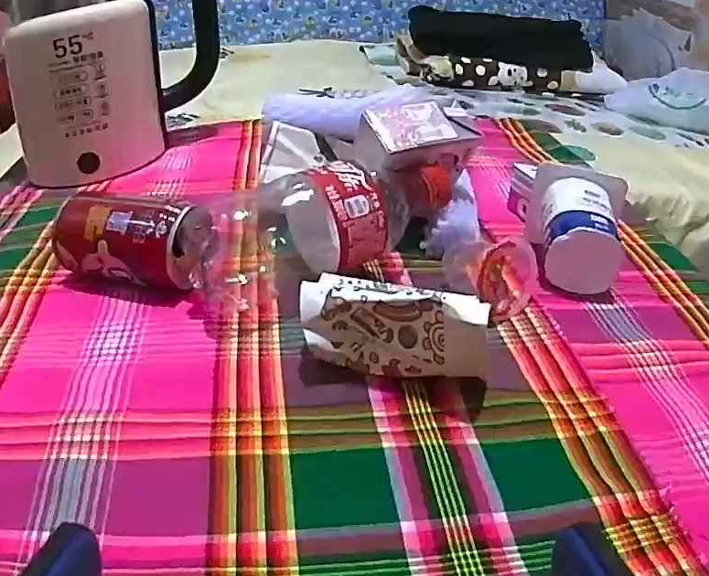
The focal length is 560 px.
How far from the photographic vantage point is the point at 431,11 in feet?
3.974

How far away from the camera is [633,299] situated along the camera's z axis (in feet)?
1.009

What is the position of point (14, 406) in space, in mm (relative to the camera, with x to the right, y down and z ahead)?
(-153, 49, 215)

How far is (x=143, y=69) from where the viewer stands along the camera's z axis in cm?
44.5

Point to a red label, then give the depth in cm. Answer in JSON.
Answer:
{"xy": [356, 214], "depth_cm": 27.7}

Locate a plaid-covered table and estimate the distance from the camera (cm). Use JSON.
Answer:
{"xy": [241, 470], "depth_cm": 19.4}

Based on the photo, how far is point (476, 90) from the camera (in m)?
1.132

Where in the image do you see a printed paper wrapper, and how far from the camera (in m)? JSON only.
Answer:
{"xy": [395, 337], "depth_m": 0.225}

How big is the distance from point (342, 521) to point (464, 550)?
4.2cm

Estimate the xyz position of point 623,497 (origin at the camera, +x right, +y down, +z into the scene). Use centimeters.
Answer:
(10.3, 7.6, 18.4)

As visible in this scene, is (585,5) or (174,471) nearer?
(174,471)

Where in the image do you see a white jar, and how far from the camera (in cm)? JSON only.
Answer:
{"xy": [580, 221], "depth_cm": 29.0}

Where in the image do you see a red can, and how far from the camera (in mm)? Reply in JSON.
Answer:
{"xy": [121, 243], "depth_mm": 277}

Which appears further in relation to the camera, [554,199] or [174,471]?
[554,199]

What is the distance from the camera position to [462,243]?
1.070ft

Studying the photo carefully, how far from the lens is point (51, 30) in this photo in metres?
0.369

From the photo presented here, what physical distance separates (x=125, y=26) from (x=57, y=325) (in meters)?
0.279

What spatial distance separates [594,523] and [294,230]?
18.7 centimetres

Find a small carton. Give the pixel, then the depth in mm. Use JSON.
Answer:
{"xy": [413, 132], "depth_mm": 317}

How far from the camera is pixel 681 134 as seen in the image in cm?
101.0

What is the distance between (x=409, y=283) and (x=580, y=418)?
0.124 metres

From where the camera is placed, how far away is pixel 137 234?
0.899 feet

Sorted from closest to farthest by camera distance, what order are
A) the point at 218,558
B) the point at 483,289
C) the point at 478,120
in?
the point at 218,558 < the point at 483,289 < the point at 478,120
